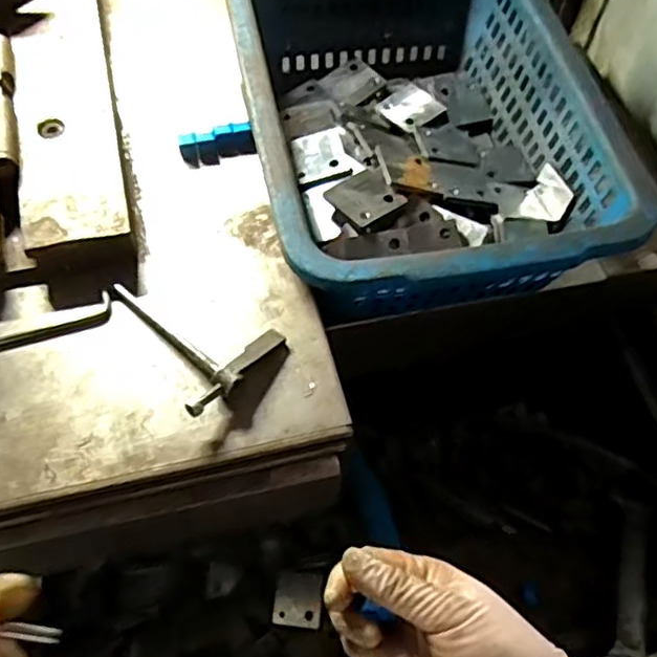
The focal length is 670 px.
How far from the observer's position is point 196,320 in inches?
15.84

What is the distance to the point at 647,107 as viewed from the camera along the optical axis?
0.70m

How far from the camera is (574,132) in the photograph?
1.658 ft

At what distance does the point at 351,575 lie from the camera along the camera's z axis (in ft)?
0.96

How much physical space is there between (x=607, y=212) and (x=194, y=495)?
1.104 feet

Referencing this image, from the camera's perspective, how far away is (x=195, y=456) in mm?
361

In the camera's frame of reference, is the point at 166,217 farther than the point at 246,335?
Yes

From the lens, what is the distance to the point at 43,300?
0.41 meters

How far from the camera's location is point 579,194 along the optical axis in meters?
0.50

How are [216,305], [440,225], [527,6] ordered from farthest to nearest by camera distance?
[527,6] → [440,225] → [216,305]

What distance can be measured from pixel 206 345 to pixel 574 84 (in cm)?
33.5

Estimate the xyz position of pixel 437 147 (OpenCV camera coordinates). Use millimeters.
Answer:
(87, -145, 546)

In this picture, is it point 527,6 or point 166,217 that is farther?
point 527,6

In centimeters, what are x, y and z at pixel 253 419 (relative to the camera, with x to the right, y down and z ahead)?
(-4.3, 5.2, 37.4)

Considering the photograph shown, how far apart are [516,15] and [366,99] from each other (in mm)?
137

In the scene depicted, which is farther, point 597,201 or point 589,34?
point 589,34

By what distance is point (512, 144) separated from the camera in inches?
22.88

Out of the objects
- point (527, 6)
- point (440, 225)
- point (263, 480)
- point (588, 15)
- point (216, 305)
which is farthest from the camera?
point (588, 15)

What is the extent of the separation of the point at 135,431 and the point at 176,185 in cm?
17.9

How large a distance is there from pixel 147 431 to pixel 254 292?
10.8 centimetres

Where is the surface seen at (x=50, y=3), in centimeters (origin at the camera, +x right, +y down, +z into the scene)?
(-20.3, -23.6, 50.2)

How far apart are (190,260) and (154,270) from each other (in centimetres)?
2.3

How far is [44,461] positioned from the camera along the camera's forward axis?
35.4 cm
